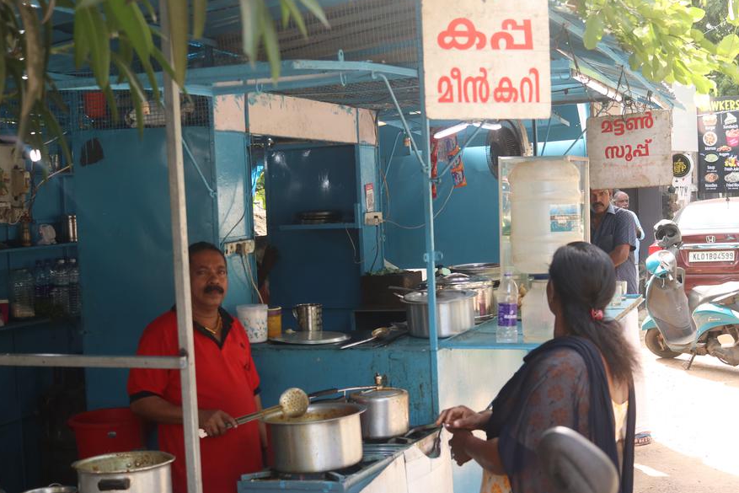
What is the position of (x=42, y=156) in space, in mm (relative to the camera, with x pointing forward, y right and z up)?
(2341, -812, 224)

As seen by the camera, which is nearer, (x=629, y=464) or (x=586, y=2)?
(x=629, y=464)

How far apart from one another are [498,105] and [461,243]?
6.92 metres

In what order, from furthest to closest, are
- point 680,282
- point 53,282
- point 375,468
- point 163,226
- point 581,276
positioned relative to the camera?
point 680,282, point 53,282, point 163,226, point 375,468, point 581,276

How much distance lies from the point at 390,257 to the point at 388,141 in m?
1.36

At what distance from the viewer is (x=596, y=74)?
604cm

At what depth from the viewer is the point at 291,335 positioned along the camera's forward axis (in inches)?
205

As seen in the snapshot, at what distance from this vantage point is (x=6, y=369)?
6489 mm

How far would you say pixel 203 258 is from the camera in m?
4.34

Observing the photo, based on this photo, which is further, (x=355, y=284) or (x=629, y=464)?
(x=355, y=284)

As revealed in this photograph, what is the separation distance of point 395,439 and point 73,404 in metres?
3.01

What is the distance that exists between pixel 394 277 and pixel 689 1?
9.09ft

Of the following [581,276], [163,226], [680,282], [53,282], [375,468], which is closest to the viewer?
[581,276]

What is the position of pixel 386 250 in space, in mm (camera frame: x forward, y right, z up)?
(10283, 189, -47)

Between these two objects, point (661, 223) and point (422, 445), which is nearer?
point (422, 445)

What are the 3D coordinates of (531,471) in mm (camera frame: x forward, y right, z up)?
(2841, 502, -698)

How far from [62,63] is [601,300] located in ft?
10.9

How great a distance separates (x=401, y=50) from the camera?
5.56 m

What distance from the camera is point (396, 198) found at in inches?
406

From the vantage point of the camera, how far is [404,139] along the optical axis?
9.01m

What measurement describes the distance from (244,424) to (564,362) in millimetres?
1920

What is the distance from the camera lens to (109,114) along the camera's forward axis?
17.7 feet

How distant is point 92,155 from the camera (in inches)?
213
